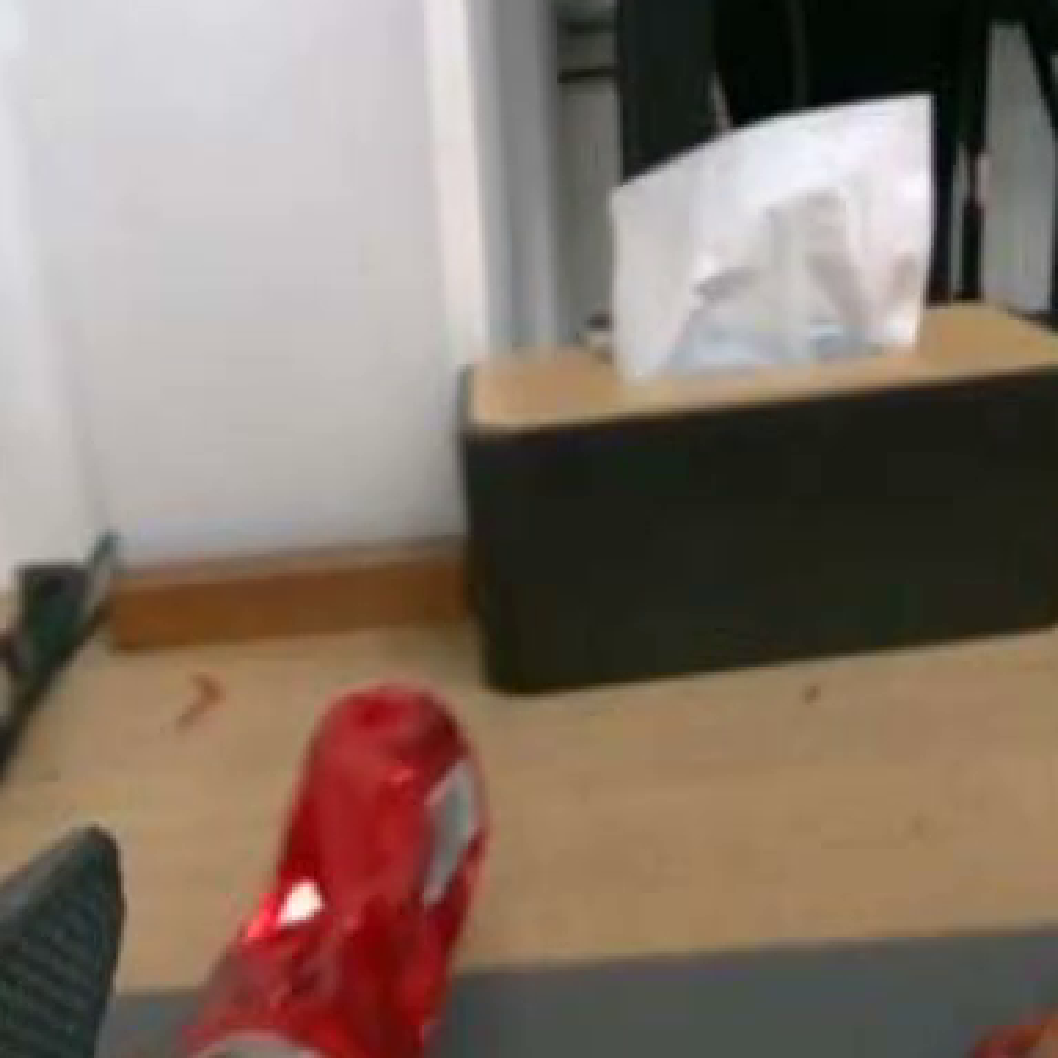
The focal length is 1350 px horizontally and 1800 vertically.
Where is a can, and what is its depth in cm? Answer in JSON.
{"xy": [304, 1048], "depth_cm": 27.2}
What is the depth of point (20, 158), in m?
0.55
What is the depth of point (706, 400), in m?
0.47
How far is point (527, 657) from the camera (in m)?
0.49
